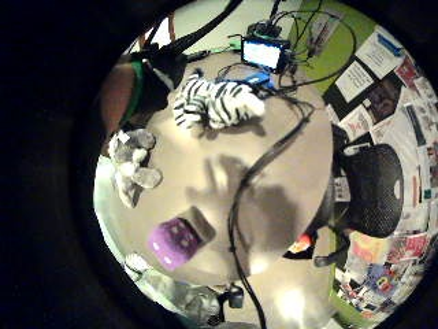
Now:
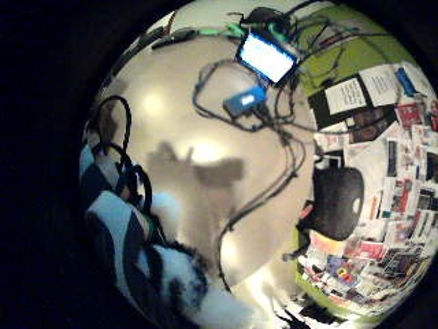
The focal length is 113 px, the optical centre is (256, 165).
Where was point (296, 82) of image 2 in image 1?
[295, 69]
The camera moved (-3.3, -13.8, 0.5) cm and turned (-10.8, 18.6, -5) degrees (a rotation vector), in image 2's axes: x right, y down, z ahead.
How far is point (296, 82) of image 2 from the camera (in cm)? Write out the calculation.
Match in image 1: (295, 69)
Lens distortion: too large to triangulate
Depth by eye ≈ 23.9 cm
